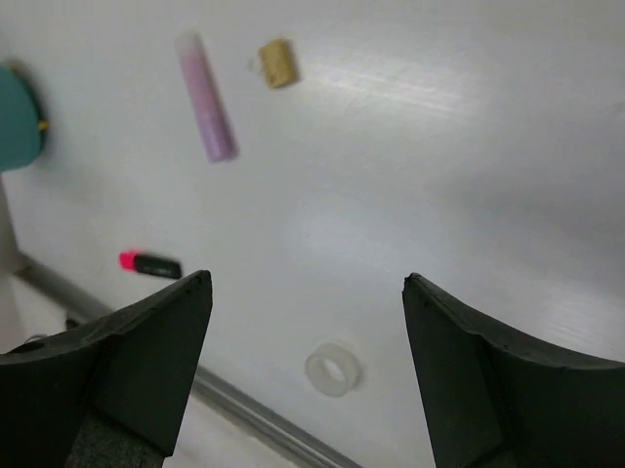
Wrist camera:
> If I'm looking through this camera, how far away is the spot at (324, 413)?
42.3 centimetres
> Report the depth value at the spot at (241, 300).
43.6 centimetres
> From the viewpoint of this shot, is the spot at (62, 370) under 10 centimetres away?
yes
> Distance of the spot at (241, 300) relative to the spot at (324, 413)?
15.6 centimetres
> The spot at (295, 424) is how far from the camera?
45.8 centimetres
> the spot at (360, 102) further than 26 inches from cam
no
